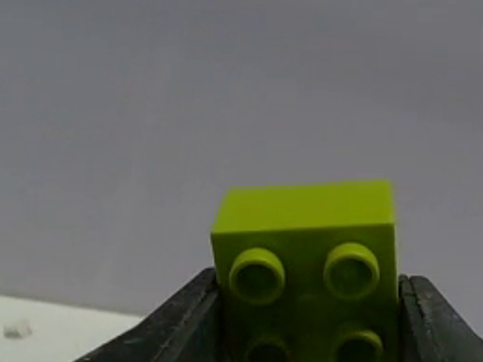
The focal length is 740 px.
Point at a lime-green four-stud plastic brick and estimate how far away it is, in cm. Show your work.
Position in the image: (305, 252)
Opposite edges: (221, 285), (398, 276)
Size in pixels = √((398 − 221)² + (285 − 276)²) = 177 px
True size ≈ 3.1 cm
Depth = focal length × true size ÷ size in pixels = 740 × 3.1 ÷ 177 = 13.0 cm
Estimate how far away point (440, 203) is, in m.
0.82
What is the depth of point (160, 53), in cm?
66.2
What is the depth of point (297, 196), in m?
0.13
